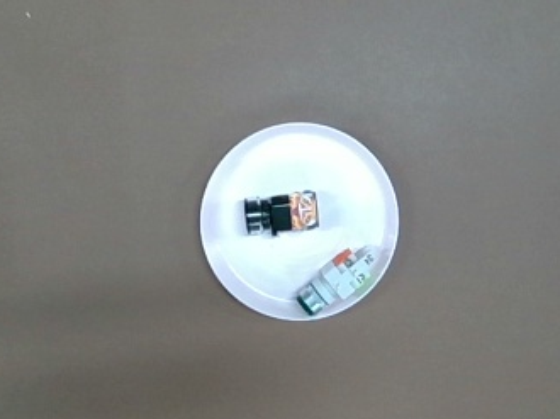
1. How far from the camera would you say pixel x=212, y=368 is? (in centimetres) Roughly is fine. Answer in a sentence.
From the lens, pixel x=212, y=368 is about 64 centimetres away.
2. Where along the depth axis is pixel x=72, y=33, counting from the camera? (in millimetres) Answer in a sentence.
The distance from the camera to pixel x=72, y=33 is 618 millimetres.
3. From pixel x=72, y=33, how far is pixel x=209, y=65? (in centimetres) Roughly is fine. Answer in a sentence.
The real-world distance between pixel x=72, y=33 and pixel x=209, y=65 is approximately 13 centimetres.
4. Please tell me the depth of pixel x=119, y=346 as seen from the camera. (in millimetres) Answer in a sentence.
From where the picture was taken, pixel x=119, y=346 is about 635 millimetres away.
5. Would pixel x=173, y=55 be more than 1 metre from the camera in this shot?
No.
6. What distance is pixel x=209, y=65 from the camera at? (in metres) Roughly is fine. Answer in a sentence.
The range from the camera to pixel x=209, y=65 is 0.62 metres.
